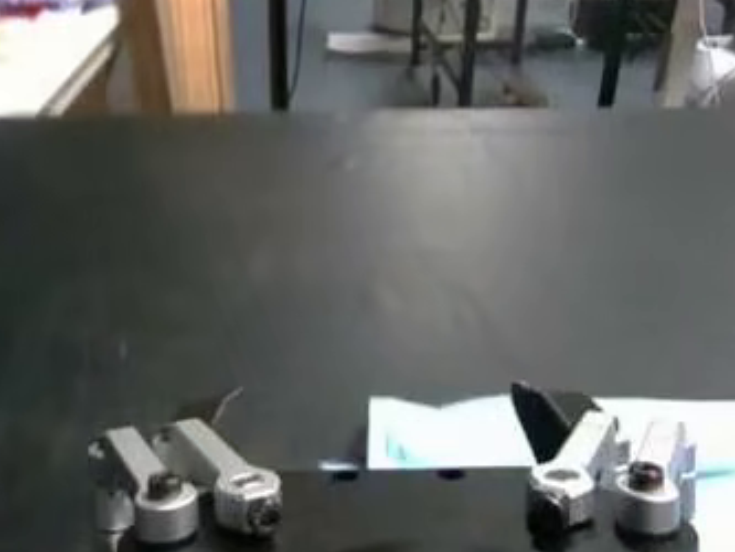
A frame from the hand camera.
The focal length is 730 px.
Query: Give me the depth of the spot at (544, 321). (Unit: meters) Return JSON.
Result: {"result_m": 0.350}
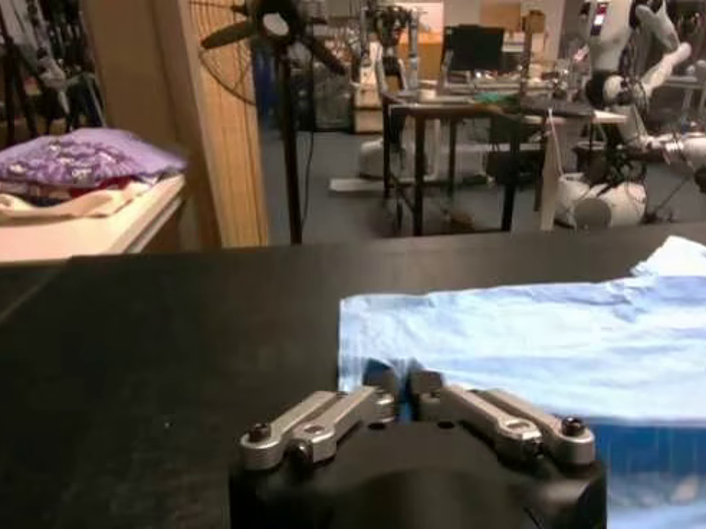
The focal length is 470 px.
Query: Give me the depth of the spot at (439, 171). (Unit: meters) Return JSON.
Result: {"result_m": 3.872}
